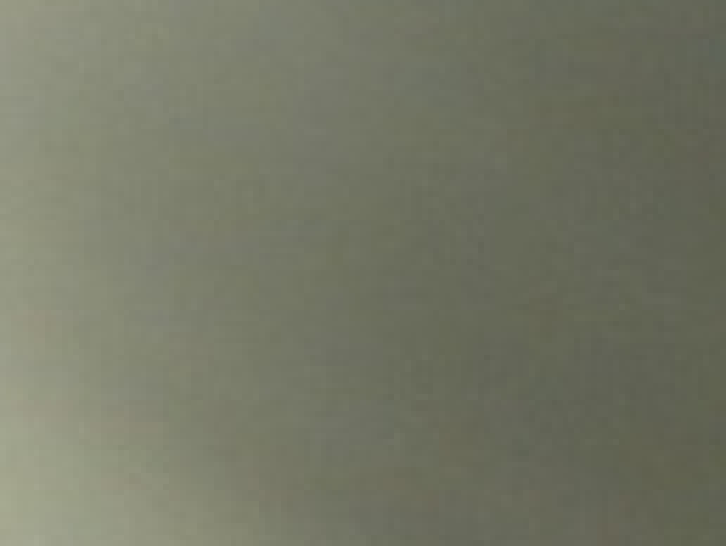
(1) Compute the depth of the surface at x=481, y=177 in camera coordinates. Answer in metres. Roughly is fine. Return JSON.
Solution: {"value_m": 0.05}
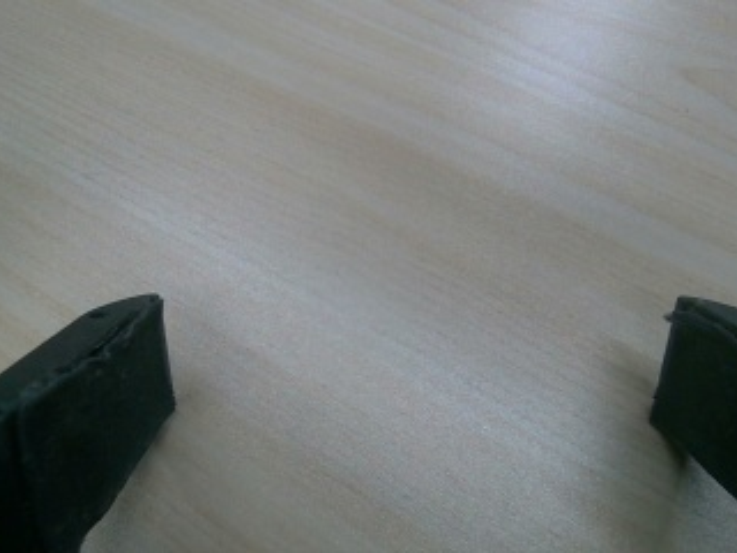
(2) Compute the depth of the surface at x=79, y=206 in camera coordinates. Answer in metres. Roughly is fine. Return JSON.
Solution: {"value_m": 0.12}
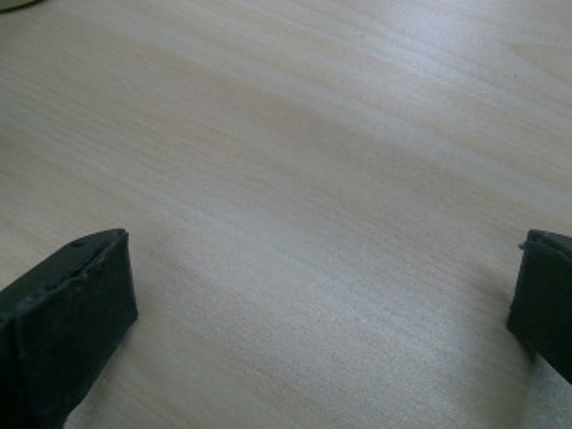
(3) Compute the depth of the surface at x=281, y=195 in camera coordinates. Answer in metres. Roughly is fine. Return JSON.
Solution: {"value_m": 0.11}
